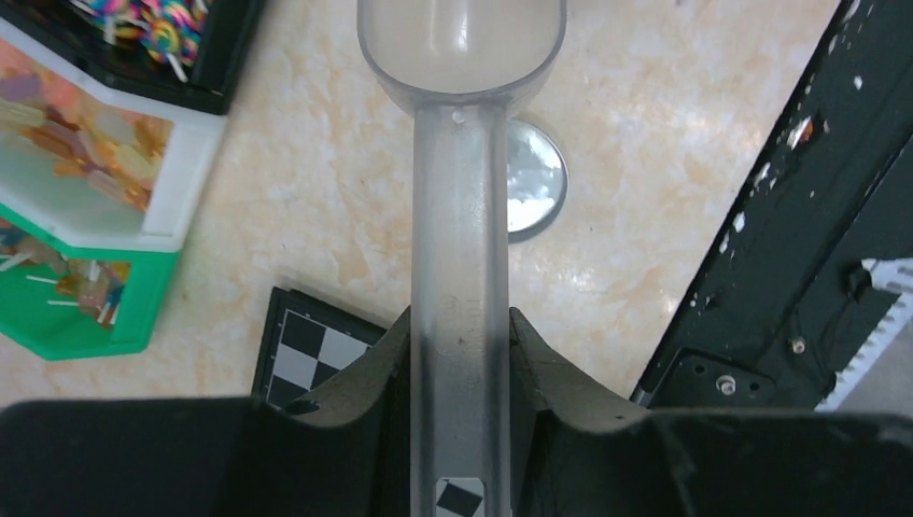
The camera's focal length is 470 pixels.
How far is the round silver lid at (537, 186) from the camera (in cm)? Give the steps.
Real span: about 7.0 cm
Opposite edges: (537, 128), (537, 233)
Span in pixels = 233 - 128 = 105 px
Depth = focal length * real span / span in pixels = 470 * 7.0 / 105 = 31.3 cm
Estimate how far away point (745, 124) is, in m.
0.278
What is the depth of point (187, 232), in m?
0.388
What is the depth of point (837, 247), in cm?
29.0
